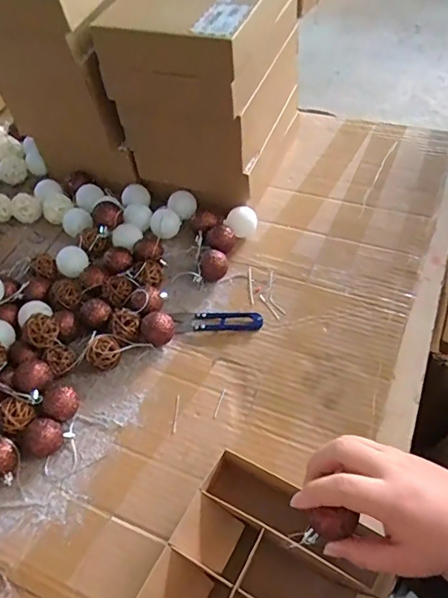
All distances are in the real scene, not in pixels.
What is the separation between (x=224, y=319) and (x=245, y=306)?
0.034 m

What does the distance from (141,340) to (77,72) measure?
1.052ft

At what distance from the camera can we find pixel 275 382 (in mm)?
505

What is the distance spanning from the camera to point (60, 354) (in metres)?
0.508

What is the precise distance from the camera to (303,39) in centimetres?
243.8

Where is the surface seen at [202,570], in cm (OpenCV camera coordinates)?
(-1.7, 21.7, 36.9)

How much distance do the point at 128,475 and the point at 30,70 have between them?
1.598 feet

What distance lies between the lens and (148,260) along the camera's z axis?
0.596 meters

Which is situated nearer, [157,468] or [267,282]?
[157,468]

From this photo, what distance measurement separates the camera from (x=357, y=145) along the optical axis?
733mm

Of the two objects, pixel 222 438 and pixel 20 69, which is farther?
pixel 20 69

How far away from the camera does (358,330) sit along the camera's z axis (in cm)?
53.9

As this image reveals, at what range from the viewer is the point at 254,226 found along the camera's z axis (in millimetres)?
625

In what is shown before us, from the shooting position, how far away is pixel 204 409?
491mm

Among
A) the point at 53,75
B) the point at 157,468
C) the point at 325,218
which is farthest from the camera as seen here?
the point at 325,218

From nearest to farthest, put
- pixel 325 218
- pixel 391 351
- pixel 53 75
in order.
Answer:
pixel 391 351
pixel 53 75
pixel 325 218

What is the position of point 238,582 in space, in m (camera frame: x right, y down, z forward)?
(0.012, 0.226, 0.368)

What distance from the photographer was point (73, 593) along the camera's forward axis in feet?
1.293

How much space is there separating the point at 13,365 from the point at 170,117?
334 millimetres

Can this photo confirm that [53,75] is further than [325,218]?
No

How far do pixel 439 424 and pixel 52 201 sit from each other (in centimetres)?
56.1

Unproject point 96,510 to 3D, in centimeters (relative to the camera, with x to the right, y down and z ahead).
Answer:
(-12.1, 19.9, 43.5)

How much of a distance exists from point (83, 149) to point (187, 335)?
0.314m
